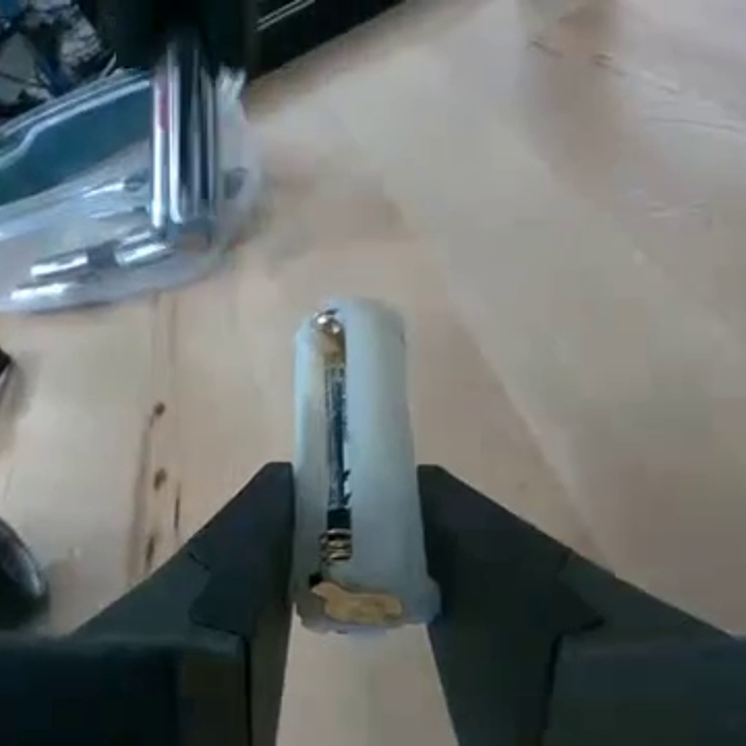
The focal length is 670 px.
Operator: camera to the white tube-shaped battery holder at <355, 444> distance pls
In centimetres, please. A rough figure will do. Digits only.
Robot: 10
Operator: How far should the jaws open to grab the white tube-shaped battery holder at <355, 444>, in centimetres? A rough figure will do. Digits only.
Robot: 2
